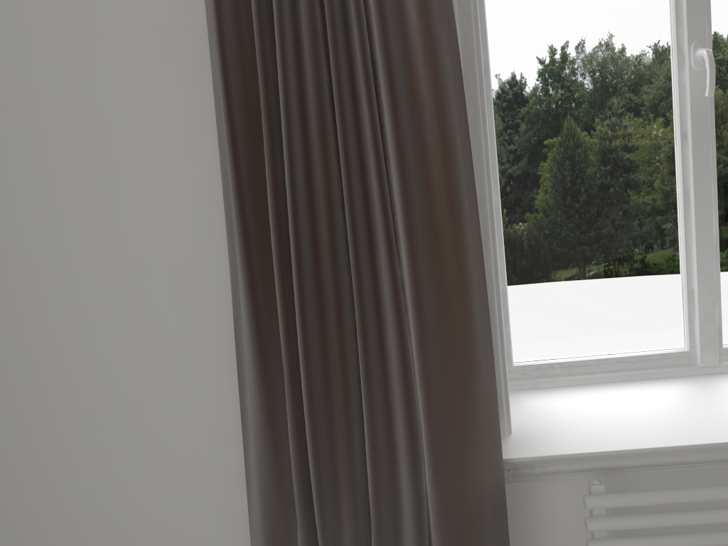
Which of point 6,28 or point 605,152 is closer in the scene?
point 6,28

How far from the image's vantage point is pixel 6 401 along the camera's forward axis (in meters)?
1.40

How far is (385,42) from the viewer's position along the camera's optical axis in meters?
1.12

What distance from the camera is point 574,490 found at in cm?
135

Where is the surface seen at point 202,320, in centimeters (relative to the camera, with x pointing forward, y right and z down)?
(135, -35, 10)

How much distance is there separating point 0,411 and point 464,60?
4.14 ft

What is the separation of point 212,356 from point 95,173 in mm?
457

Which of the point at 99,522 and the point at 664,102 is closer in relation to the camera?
the point at 99,522

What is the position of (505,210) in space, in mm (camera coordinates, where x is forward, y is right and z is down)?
(1637, 366, -163)

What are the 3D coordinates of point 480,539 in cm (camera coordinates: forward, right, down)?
(122, 23, 52)

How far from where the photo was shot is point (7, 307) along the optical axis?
4.51ft

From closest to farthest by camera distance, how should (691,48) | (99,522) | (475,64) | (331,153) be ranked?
(331,153) < (475,64) < (99,522) < (691,48)

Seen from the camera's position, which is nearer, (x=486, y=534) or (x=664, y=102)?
(x=486, y=534)

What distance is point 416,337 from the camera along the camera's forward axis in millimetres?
1176

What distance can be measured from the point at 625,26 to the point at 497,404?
1007 millimetres

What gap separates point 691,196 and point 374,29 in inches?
37.3

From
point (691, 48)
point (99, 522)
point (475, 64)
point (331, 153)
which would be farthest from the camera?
point (691, 48)

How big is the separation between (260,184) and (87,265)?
451 millimetres

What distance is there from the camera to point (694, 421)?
1.34m

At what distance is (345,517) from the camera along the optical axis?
4.14 ft

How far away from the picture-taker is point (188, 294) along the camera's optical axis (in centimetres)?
135

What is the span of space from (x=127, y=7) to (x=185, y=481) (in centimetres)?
101

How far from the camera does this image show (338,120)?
114 cm
